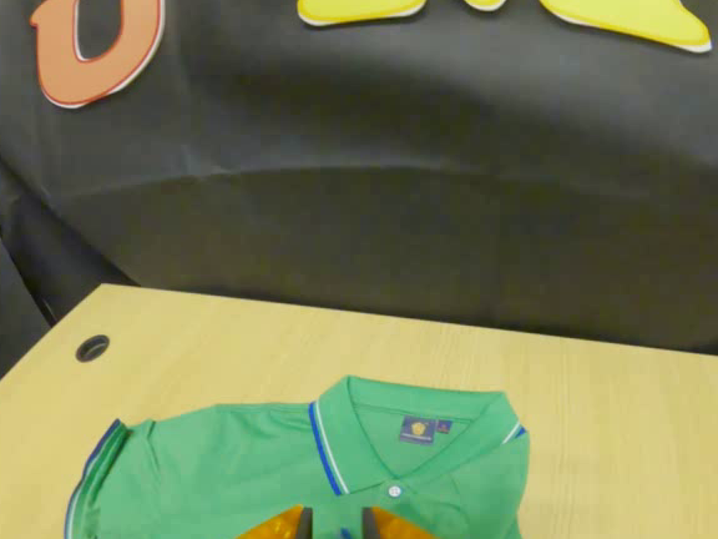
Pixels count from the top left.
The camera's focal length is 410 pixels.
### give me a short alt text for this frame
A green polo shirt lies on a light wood table in front of a black backdrop, with gripper fingertips at the bottom edge.

### How much farther off is the tabletop @ (640, 437) than pixel (603, 489)? Give it in centimeters.
roughly 4 cm

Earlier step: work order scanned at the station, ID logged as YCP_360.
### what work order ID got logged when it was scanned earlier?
The work order ID logged earlier was YCP_360.

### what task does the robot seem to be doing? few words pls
handling or folding a shirt

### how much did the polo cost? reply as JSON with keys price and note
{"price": null, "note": "can't tell the price from the photo"}

